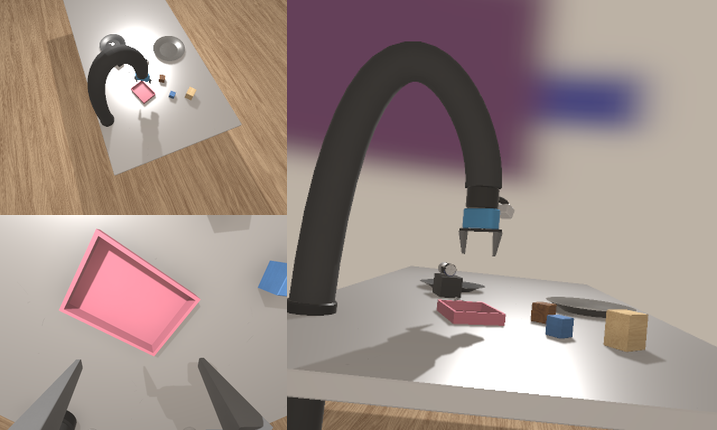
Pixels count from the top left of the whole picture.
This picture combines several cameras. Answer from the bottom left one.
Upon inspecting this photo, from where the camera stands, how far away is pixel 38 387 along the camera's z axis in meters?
0.291

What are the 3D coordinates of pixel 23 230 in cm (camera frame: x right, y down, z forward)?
(-13.3, -10.2, 18.4)

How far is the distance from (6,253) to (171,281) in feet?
0.637

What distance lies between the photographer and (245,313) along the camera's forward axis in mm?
250

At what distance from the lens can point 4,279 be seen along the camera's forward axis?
0.206 meters

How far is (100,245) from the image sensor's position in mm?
193

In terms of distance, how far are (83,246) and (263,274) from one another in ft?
0.769

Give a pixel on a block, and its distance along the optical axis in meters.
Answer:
(275, 279), 0.204 meters

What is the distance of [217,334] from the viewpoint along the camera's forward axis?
0.264 m

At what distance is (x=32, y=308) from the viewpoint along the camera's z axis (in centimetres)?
22.5

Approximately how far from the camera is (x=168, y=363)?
0.286 meters

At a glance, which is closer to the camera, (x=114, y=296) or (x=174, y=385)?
(x=114, y=296)

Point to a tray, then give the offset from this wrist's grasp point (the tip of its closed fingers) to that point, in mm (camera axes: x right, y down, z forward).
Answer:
(126, 296), offset (-21, -63, 109)

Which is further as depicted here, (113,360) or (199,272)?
(113,360)

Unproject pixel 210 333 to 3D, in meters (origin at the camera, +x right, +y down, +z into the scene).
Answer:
(0.106, 0.017, 0.262)

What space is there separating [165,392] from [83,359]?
0.541ft

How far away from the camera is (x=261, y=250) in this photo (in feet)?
0.688

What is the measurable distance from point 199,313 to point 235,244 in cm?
9.7
